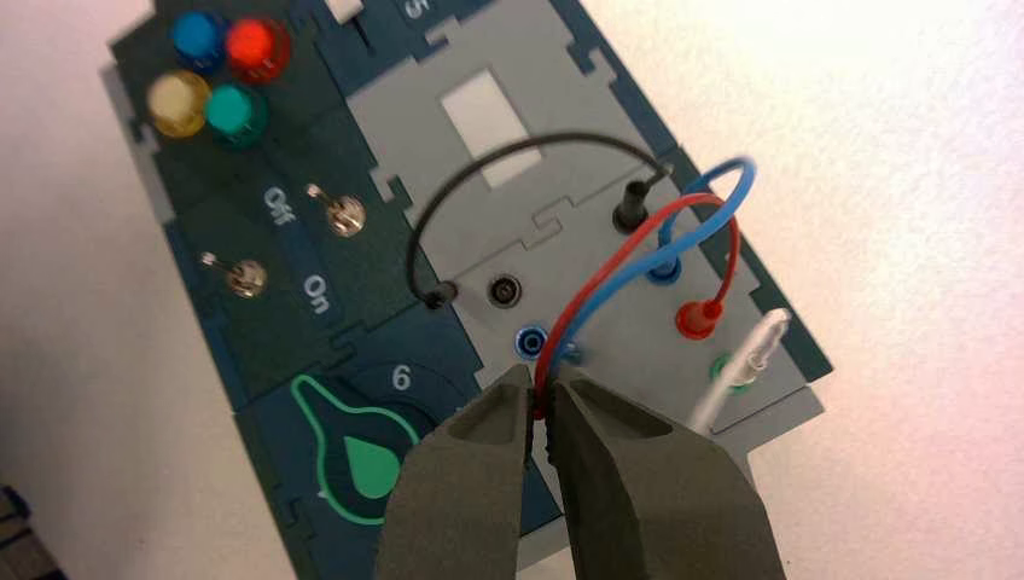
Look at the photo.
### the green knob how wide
28 millimetres

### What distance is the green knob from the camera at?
229 millimetres

